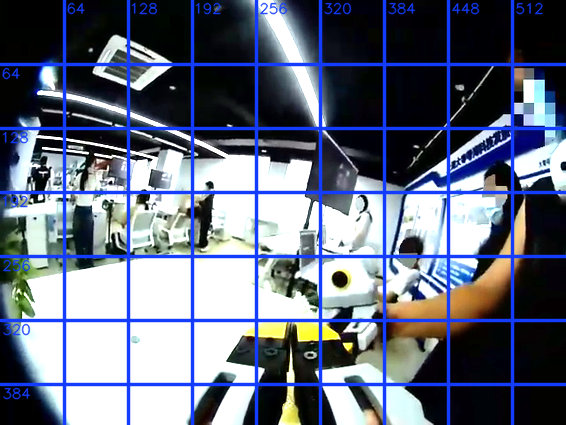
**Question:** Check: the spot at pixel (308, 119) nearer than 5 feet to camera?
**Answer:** No

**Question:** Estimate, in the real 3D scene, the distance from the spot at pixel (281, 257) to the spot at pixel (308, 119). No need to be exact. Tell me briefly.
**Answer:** roughly 8 feet

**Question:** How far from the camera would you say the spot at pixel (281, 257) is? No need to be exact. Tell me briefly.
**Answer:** Its depth is about 8 feet.

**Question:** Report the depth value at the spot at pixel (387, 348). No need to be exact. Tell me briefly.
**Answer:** About 5 feet.

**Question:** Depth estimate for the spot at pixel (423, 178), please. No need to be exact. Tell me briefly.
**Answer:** 9 feet or so.

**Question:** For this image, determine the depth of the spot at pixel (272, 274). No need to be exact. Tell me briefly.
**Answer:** Estimated at 8 feet.

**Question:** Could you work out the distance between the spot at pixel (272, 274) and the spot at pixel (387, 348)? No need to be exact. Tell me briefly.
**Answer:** approx 6 feet

